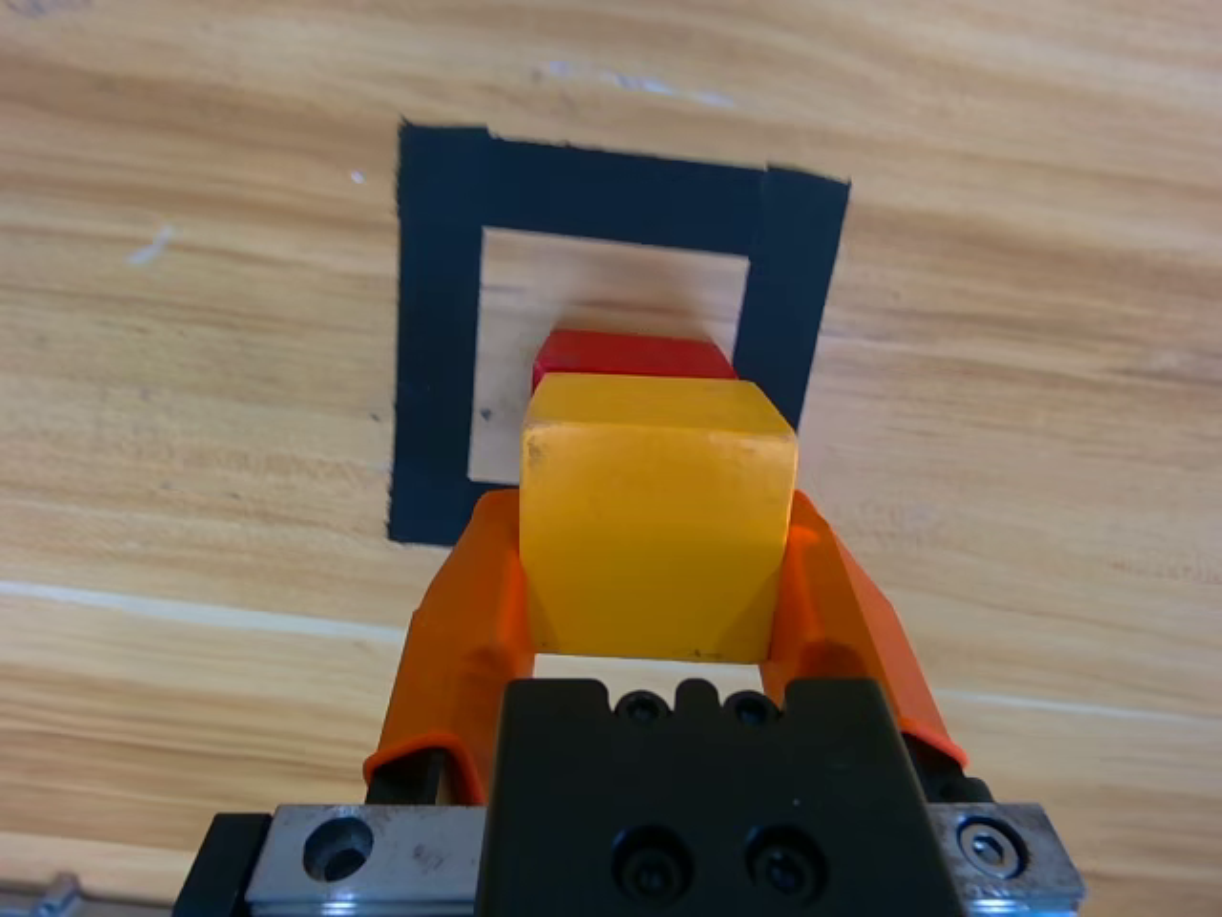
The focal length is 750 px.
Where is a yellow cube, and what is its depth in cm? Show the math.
Position in the image: (655, 478)
Opposite edges: (520, 511), (787, 523)
Size in pixels = sqrt((787 - 520)^2 + (523 - 511)^2) = 267 px
Actual size ≈ 4.2 cm
Distance from the camera = focal length * actual size / size in pixels = 750 * 4.2 / 267 = 11.8 cm
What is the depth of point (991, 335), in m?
0.180
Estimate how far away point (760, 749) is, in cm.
7.5
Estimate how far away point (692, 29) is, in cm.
15.9
